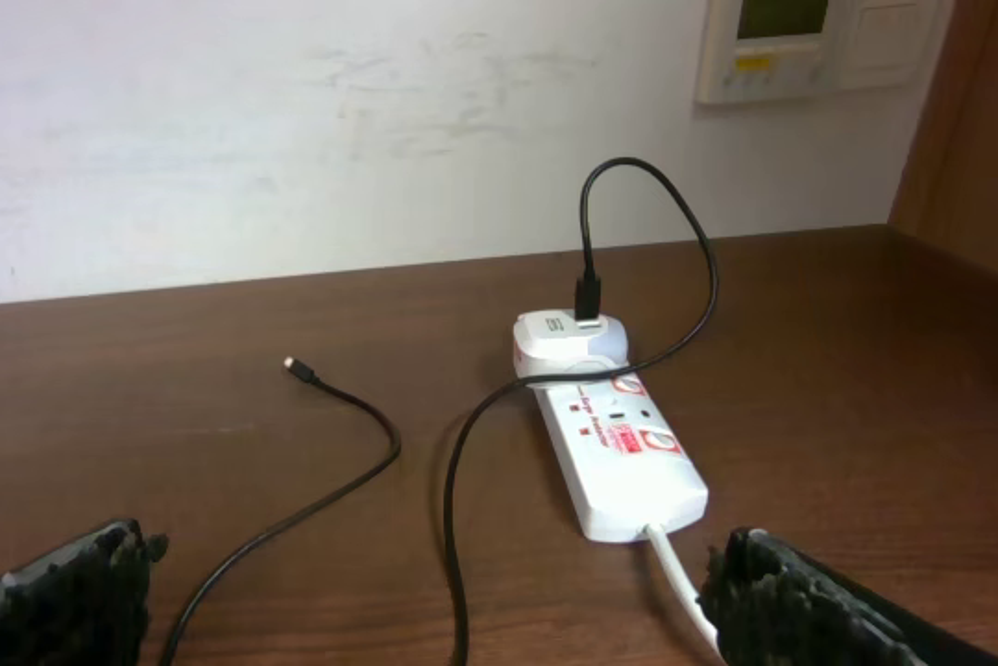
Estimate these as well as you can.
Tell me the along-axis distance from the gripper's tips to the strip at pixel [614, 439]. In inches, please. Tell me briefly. Still 8.1 inches.
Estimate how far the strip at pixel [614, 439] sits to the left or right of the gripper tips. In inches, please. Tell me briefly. About 3.8 inches to the right, I think.
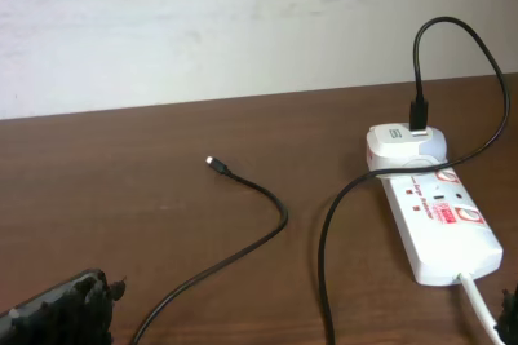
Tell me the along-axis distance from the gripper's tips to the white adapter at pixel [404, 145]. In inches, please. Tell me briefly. Still 10.2 inches.
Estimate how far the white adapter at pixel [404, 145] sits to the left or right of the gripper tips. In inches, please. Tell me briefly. About 3.1 inches to the right, I think.
